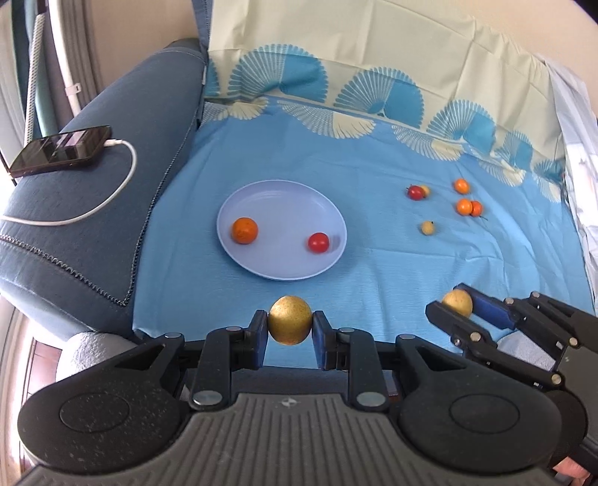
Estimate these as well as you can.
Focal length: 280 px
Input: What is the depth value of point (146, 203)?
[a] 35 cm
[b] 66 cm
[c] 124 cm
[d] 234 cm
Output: [a]
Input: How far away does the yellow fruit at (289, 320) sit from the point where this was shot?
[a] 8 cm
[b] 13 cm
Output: [b]
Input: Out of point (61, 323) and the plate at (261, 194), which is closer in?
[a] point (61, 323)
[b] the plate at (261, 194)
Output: [a]
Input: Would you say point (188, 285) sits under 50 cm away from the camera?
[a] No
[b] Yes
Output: [b]
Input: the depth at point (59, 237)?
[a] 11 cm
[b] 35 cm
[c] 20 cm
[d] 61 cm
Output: [c]
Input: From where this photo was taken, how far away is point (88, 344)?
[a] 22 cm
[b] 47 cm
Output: [a]
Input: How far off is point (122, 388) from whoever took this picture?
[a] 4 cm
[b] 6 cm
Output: [b]
